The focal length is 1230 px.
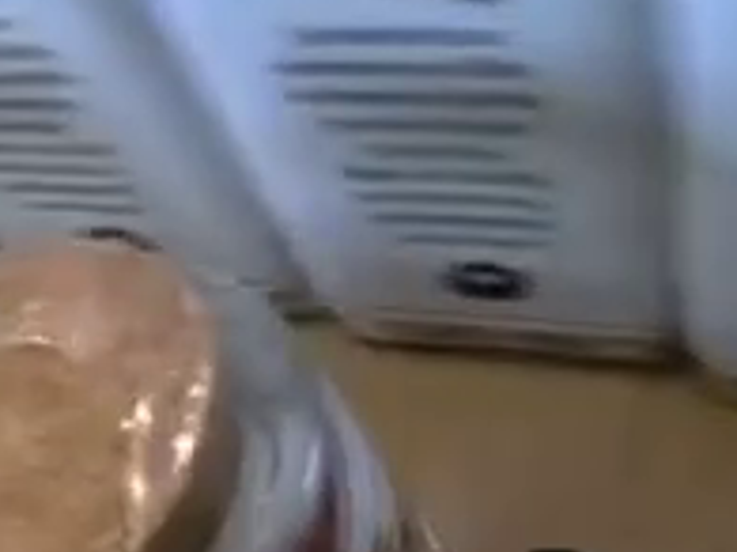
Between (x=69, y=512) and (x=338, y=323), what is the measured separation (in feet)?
0.24

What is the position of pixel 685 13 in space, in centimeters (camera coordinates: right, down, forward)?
(2.2, -1.8, 8.5)

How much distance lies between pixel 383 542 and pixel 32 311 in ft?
0.12

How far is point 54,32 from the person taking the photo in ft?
0.36

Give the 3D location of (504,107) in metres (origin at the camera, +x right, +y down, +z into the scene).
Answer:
(0.011, -0.014, 0.103)

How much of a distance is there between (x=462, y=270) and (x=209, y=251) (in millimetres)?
32

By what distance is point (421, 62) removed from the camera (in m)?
0.10

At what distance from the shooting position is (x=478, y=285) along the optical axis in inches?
5.17

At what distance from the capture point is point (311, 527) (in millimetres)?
91

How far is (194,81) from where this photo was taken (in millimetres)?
113

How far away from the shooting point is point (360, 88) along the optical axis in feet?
0.34

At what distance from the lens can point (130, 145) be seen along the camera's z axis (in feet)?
0.41

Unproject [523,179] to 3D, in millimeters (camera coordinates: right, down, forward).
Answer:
(14, -8, 112)

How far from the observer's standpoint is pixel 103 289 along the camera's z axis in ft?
0.29

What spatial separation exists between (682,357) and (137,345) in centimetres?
7.2

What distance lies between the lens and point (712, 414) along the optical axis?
13.6 centimetres
